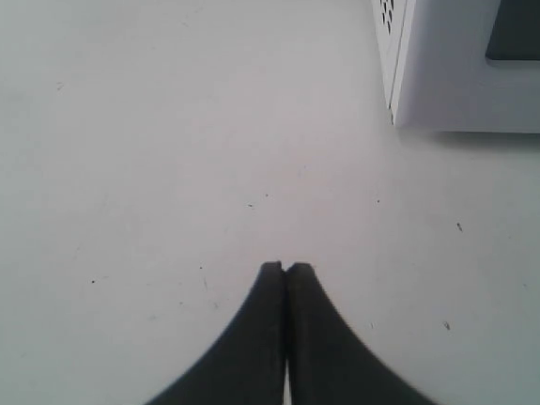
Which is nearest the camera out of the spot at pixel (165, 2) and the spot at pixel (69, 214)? spot at pixel (69, 214)
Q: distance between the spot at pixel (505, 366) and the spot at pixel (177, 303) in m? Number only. 0.175
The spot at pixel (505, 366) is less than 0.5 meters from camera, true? Yes
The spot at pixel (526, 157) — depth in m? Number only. 0.357
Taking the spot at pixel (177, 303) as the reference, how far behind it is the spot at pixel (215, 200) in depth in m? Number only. 0.061
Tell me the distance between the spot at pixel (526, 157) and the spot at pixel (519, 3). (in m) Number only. 0.127
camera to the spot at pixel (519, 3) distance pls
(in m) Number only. 0.278
